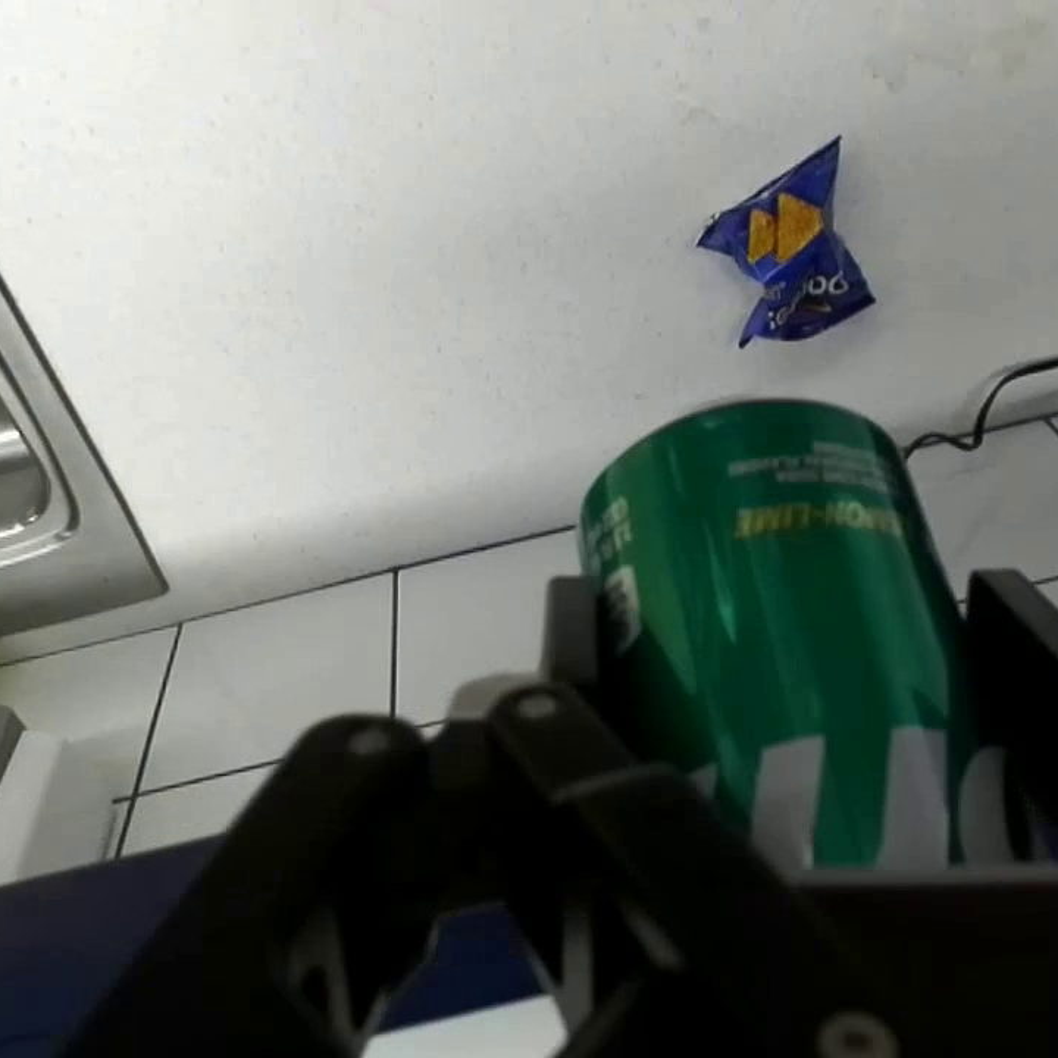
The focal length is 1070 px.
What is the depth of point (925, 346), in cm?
91.7
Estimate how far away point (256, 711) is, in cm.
86.5
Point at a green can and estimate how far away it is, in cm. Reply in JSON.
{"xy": [785, 656], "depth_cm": 13.6}
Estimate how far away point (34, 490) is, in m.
0.936
